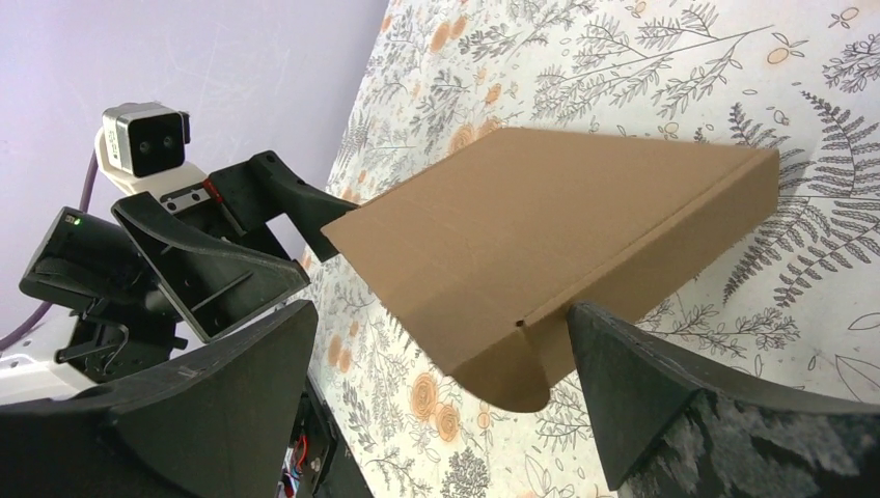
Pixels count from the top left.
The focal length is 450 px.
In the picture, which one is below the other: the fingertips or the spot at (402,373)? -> The spot at (402,373).
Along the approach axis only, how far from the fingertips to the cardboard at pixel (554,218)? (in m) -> 0.058 m.
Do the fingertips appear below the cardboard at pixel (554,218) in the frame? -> Yes.
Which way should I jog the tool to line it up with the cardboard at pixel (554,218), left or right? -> Right.
